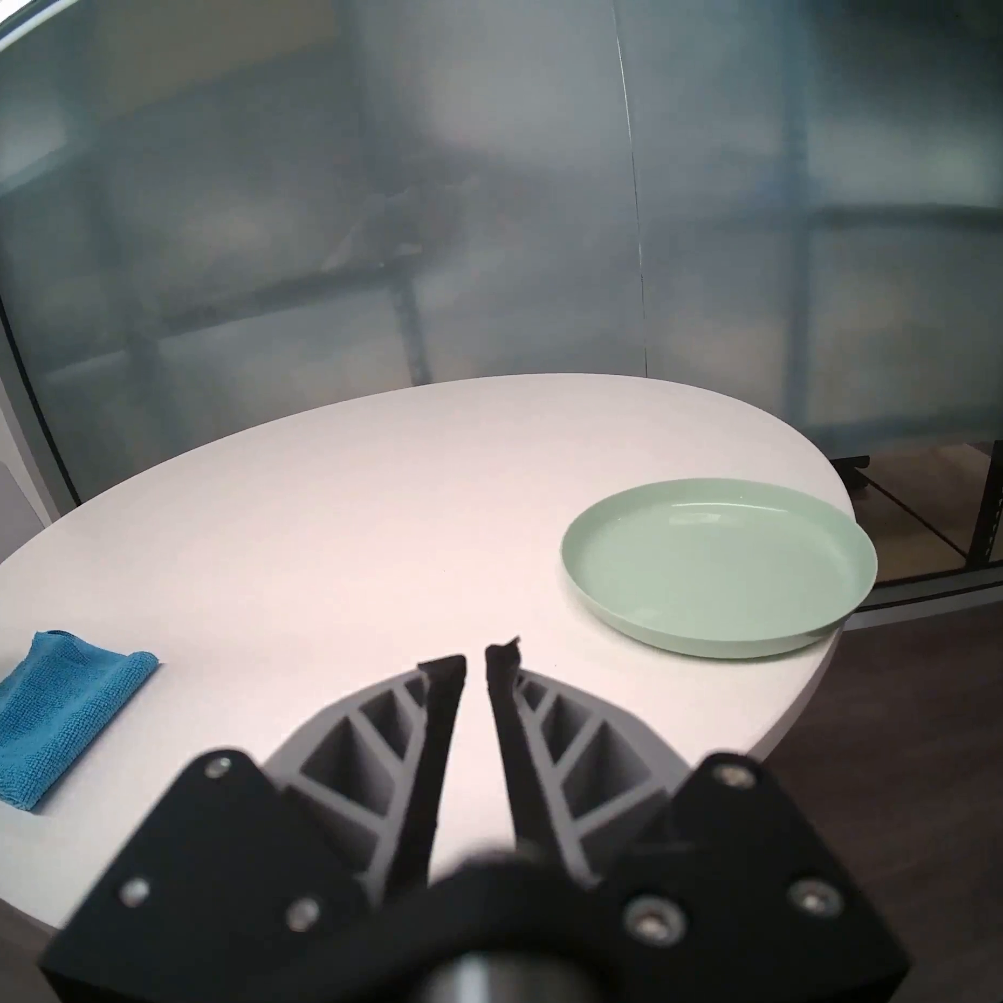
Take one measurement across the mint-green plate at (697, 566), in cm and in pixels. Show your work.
Actual size ≈ 17.7 cm
Edges: (565, 568), (876, 568)
Apparent size = 876 − 565 = 311 px
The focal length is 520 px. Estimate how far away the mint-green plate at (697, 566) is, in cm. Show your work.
Distance = focal length × actual size ÷ apparent size = 520 × 17.7 ÷ 311 = 29.6 cm
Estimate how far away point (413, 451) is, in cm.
63.1
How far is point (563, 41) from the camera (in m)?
0.754
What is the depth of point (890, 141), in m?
0.764
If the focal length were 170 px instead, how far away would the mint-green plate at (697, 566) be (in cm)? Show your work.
Distance = focal length × actual size ÷ apparent size = 170 × 17.7 ÷ 311 = 9.7 cm
